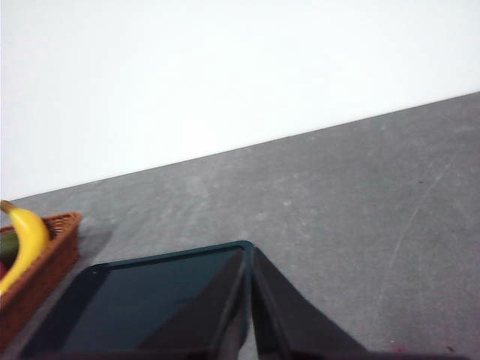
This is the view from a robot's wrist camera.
Prompt: Right or left: which way to slide the gripper toward the black tray at (x=143, y=301)?
Response: Measured against the claw, the black tray at (x=143, y=301) lies left.

Prompt: What vertical jog, in the gripper's own frame, puts the fingertips in line with the black tray at (x=143, y=301)? In cm, please.
Response: To bring the jaws onto the black tray at (x=143, y=301) vertically in the wrist view, the gripper should travel 21.3 centimetres down.

Prompt: Estimate depth: the black tray at (x=143, y=301). In cm, please.
Response: From the viewpoint of this photo, the black tray at (x=143, y=301) is 40.8 centimetres away.

